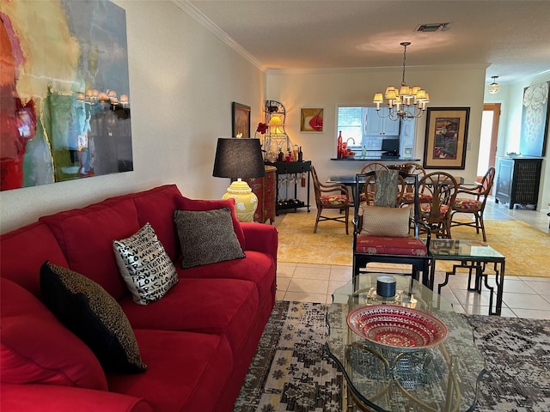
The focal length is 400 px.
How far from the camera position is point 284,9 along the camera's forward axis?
3.43 meters

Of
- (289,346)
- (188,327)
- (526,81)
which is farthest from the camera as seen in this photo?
(526,81)

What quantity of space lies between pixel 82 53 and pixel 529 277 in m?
3.97

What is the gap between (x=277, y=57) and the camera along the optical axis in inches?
216

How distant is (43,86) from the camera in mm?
1794

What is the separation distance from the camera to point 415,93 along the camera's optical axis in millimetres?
4992

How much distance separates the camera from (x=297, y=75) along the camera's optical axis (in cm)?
661

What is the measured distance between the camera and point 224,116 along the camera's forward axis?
4473 mm

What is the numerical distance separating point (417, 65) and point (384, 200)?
3629mm

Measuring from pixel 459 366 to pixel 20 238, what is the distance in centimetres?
174

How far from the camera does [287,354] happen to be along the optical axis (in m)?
2.37

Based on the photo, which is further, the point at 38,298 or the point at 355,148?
the point at 355,148

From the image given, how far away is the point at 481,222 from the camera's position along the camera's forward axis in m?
4.86

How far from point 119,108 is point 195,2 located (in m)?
1.40

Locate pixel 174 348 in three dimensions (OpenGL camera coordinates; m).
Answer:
(-0.37, -0.53, -1.48)

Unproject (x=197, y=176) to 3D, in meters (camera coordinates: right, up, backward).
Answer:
(-0.73, 0.28, -3.76)

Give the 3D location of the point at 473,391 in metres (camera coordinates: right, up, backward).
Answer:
(0.70, -0.66, -1.41)

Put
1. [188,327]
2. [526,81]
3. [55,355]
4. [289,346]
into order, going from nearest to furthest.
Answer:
[55,355]
[188,327]
[289,346]
[526,81]

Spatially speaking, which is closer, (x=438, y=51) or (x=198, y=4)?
(x=198, y=4)

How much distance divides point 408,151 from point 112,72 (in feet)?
17.3

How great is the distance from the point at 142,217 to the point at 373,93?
16.9 ft

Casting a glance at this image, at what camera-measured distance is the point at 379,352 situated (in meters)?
1.64

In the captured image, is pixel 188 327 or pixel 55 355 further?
pixel 188 327
